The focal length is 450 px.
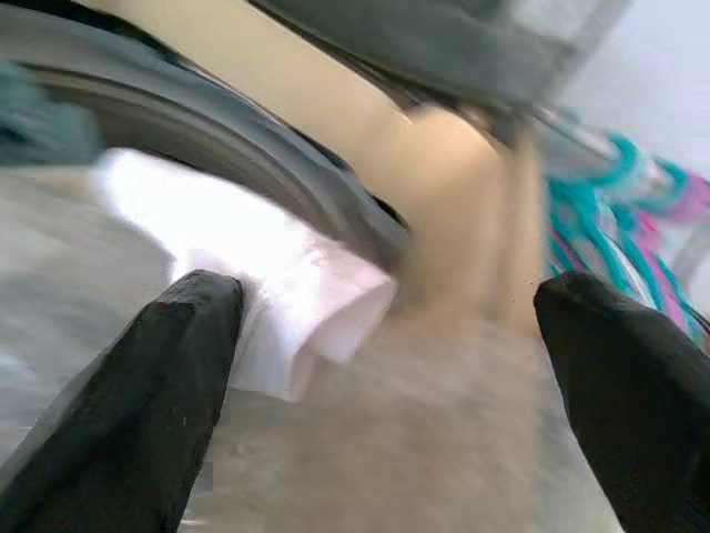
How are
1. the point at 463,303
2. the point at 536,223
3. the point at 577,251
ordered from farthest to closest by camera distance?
the point at 577,251 > the point at 536,223 > the point at 463,303

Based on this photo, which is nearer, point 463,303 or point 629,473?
point 629,473

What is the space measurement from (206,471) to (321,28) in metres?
0.349

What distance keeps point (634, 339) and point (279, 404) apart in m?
0.066

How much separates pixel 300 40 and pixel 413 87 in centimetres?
10.5

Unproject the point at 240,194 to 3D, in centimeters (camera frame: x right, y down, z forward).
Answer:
(-3.0, -1.6, 11.6)

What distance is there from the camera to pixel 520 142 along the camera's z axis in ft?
1.104

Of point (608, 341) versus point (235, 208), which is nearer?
point (608, 341)

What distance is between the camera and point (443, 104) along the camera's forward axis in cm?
34.0

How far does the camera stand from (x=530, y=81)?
1.031ft

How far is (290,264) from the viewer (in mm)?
97

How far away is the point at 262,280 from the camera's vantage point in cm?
9.4

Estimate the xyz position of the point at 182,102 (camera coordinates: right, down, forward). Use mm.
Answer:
(-168, -152, 436)

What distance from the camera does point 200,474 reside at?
0.269 ft

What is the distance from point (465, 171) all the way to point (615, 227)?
0.150 meters

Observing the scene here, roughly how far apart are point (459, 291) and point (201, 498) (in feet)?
0.433

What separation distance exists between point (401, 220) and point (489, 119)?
0.112m

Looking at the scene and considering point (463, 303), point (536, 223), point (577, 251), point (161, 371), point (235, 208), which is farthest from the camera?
point (577, 251)

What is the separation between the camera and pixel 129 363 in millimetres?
62

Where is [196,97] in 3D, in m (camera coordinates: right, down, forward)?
(-0.155, -0.158, 0.439)

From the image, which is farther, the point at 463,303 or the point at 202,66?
the point at 202,66

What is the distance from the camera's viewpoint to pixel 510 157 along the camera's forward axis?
0.335 metres

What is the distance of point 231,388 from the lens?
9.2 centimetres
